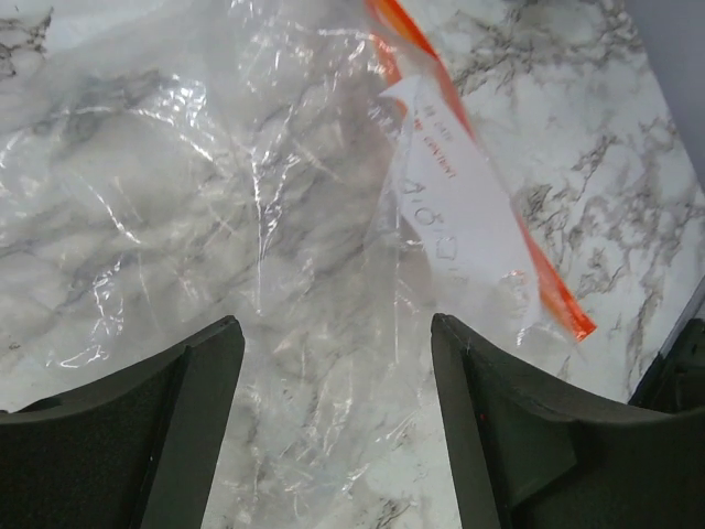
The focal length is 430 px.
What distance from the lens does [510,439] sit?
7.5cm

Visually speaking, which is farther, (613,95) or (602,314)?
(613,95)

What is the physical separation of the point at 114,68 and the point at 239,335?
157mm

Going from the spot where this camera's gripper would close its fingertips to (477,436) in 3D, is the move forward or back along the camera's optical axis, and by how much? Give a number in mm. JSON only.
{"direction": "back", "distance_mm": 54}

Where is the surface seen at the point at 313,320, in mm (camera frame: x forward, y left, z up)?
(241, 24, -28)

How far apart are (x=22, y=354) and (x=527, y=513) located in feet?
0.632

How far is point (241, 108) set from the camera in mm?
238

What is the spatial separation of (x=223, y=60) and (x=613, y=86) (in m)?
0.429

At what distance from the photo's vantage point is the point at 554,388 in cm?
8.2

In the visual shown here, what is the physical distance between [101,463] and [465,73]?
1.165 ft

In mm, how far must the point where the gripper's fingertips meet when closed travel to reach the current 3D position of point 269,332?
88

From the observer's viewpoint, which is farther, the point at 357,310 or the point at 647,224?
the point at 647,224

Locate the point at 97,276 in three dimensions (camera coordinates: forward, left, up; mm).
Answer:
(190, 115, -3)

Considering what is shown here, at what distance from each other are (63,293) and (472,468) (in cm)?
17.7

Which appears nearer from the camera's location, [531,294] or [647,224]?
[531,294]

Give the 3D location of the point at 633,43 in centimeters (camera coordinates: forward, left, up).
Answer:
(51.0, -33.1, 27.1)

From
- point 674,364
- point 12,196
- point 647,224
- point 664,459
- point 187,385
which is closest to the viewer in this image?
point 664,459

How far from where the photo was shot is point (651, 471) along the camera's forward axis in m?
0.045

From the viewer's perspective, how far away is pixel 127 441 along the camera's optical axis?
0.236 feet

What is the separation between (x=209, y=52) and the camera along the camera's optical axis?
0.763ft

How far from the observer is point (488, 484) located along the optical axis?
8.7 centimetres

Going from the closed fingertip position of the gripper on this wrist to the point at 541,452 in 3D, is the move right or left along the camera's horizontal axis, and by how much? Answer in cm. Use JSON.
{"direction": "right", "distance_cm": 3.4}

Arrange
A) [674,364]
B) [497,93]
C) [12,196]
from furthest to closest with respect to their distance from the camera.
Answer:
[674,364], [497,93], [12,196]

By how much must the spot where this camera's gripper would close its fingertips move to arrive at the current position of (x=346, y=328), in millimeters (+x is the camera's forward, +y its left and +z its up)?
(102, -1, -16)

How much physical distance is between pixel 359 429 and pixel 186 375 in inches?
6.65

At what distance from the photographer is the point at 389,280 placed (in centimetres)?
27.2

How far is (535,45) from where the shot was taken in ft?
1.307
